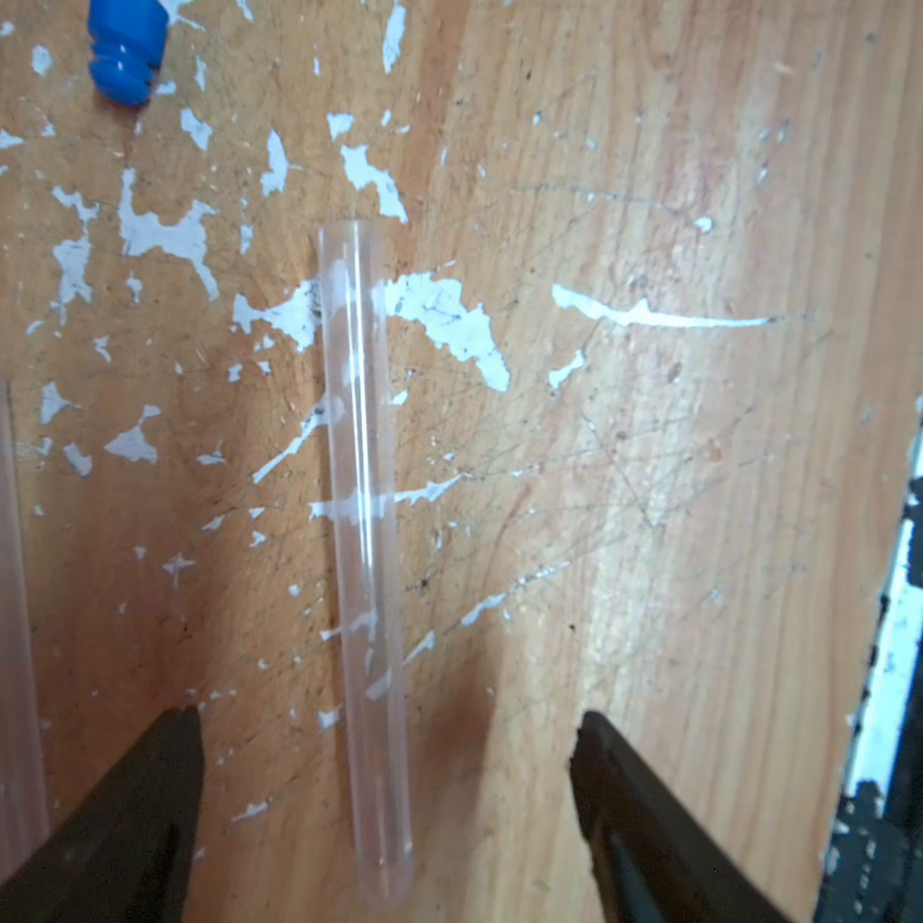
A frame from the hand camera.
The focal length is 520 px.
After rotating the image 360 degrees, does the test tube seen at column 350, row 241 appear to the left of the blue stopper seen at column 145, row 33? No
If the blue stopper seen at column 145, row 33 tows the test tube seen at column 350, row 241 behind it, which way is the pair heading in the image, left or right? Left
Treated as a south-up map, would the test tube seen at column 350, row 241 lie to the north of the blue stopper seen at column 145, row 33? Yes
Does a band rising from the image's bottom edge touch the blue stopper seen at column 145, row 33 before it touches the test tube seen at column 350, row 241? No
